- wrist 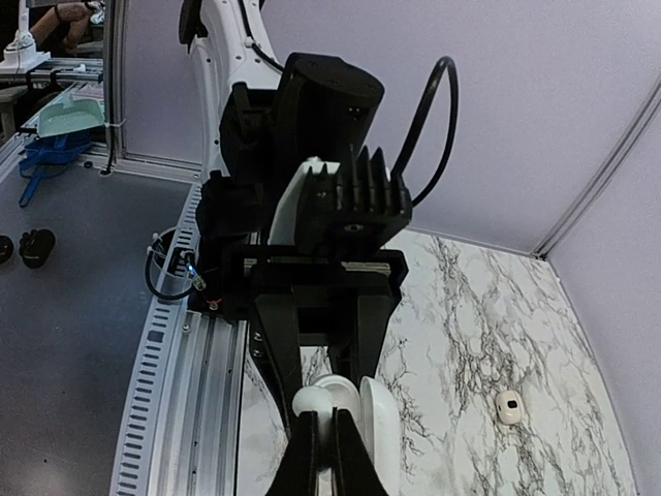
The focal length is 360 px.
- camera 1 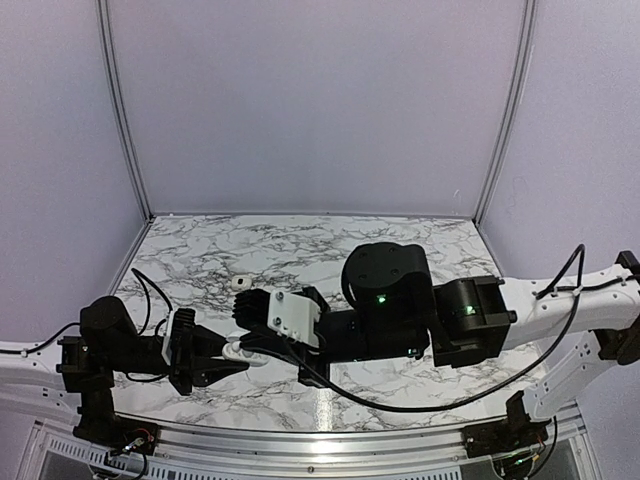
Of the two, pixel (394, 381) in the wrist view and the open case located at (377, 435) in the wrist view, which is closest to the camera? The open case located at (377, 435) in the wrist view
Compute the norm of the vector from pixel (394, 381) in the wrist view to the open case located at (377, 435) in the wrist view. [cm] Approximately 34 centimeters
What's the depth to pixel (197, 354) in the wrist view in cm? Approximately 39 centimeters
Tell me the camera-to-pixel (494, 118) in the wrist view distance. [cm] Approximately 58 centimeters
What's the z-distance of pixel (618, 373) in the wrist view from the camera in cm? Approximately 53 centimeters
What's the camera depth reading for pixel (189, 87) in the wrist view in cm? Approximately 53 centimeters
